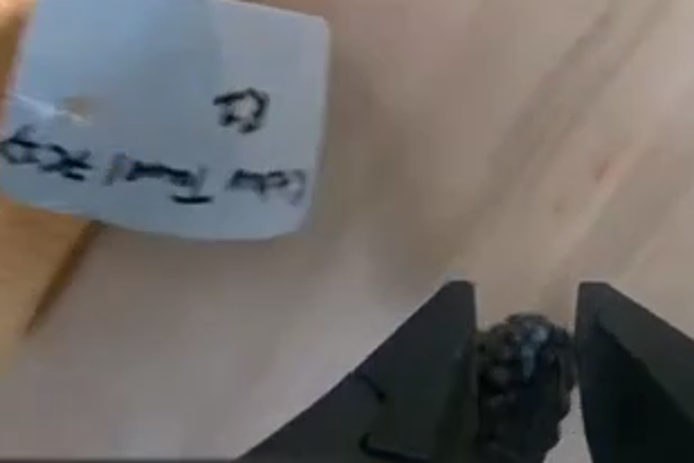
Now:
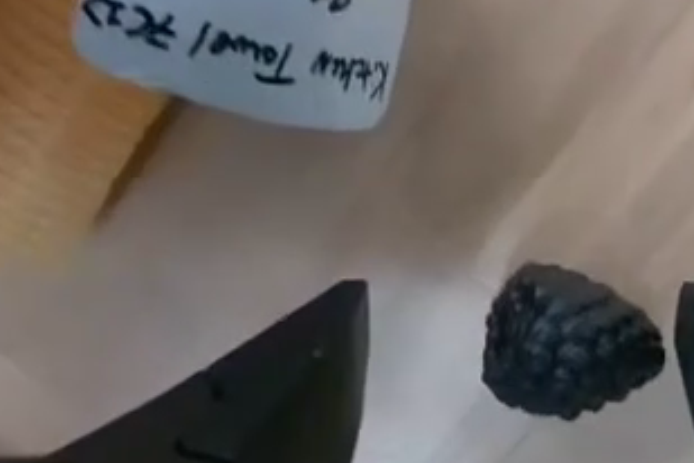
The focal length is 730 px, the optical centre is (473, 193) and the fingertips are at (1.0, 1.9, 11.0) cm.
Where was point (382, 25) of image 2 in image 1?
[297, 139]
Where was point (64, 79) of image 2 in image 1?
out of view
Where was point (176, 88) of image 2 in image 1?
[94, 214]
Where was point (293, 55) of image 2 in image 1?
[209, 175]
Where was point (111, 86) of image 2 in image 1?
[30, 215]
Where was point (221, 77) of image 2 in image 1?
[138, 201]
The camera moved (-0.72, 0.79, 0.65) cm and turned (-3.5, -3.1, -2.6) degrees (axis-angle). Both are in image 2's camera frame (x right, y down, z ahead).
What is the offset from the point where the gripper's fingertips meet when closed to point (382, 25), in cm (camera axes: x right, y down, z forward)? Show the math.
In image 1: (297, 139)
Lens distortion: small
Without the rotation = (297, 139) rotated by (3.5, 3.1, 2.6) degrees = (341, 88)
Shift in y = 88 - 25 = 63 px
Pixels from centre = 88 - 193 = -105 px
Depth = (focal length * move down - pixels from centre * move ahead) / shift = (730 * 0.79 - (-105) * 0.65) / 63 = (576.7 - (-68.25)) / 63 = 644.95 / 63 = 10.2 cm
Right of the camera = (x - centre x) * depth / focal length = (382 - 473) * 10.2 / 730 = -1.3 cm
Down from the camera = (y - centre y) * depth / focal length = (25 - 193) * 10.2 / 730 = -2.3 cm
Offset = (right, down, depth) - fingertips = (-1.3, -2.3, 10.2) - (1.0, 1.9, 11.0) = (-2.3, -4.2, -0.8) cm
Between the fingers? no
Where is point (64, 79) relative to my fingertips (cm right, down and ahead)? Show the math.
In image 1: out of view, so can't triangulate
Depth by eye: about 10.7 cm
Right of the camera = (x - centre x) * depth / focal length = (64 - 473) * 10.7 / 730 = -6.0 cm
Down from the camera = (y - centre y) * depth / focal length = (79 - 193) * 10.7 / 730 = -1.7 cm
Offset = (right, down, depth) - fingertips = (-6.0, -1.7, 10.7) - (1.0, 1.9, 11.0) = (-7.0, -3.6, -0.3) cm
Between the fingers? no
